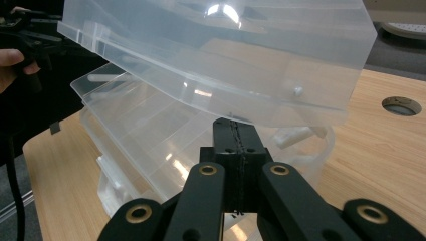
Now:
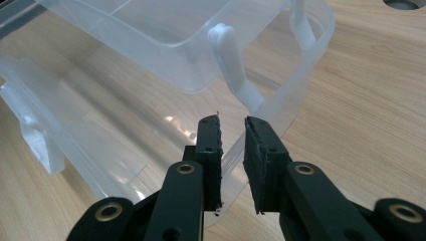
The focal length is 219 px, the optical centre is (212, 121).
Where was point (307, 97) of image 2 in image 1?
[322, 184]
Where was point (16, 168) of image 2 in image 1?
[78, 221]
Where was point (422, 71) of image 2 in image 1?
[421, 170]
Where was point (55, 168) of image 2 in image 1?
hidden
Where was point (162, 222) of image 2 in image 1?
on the gripper
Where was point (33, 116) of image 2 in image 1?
[120, 185]
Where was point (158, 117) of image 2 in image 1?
hidden
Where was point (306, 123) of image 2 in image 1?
hidden
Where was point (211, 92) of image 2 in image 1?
hidden
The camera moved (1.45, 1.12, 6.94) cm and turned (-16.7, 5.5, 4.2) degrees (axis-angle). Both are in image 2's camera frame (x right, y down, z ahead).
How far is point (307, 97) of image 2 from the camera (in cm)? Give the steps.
Same point in image 1: (322, 184)
Lens distortion: small
Corrected for the turn = (322, 184) rotated by (16.7, -5.5, -4.2) degrees = (295, 111)
Disparity in y = 111 - 97 = 14 px
Pixels from centre = 111 - 121 = -10 px
Depth = (focal length * move down - pixels from centre * move ahead) / disparity = (219 * 1.12 - (-10) * 6.94) / 14 = (245.28 - (-69.4)) / 14 = 314.68 / 14 = 22.5 cm
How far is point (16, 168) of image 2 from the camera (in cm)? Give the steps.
Same point in image 1: (78, 221)
Lens distortion: small
Corrected for the turn = (78, 221) rotated by (16.7, -5.5, -4.2) degrees = (67, 165)
Disparity in x = 67 - 16 = 51 px
Pixels from centre = 67 - 212 = -145 px
Depth = (focal length * move right - pixels from centre * move ahead) / disparity = (219 * 1.45 - (-145) * 6.94) / 51 = (317.55 - (-1006.3)) / 51 = 1323.85 / 51 = 26.0 cm
